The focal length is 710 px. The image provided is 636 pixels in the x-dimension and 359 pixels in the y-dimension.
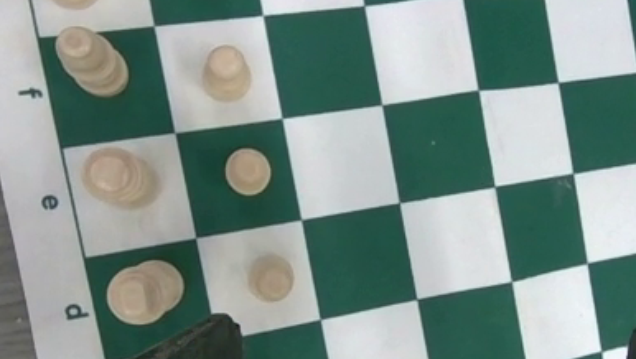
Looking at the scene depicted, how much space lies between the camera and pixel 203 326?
139mm

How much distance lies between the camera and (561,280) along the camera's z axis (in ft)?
0.89

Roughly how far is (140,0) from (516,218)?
0.16m

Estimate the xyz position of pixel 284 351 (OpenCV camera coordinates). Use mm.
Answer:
(-12, 62, 259)

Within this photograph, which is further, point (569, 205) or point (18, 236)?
point (569, 205)

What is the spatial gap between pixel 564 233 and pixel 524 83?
0.06 m

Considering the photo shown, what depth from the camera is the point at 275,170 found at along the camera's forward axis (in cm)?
26.4

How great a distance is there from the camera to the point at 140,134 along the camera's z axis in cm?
26.0

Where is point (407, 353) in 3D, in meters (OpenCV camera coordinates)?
(0.034, 0.066, 0.264)

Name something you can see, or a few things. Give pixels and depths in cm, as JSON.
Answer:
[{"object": "board", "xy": [455, 147], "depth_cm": 27.1}]

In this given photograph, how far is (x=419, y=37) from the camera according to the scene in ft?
0.89

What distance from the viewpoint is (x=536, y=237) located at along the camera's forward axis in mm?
272

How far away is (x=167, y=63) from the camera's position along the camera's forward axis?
263mm

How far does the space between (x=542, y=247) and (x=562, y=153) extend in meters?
0.04

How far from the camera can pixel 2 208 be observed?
255 mm

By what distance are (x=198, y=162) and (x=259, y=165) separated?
0.097ft
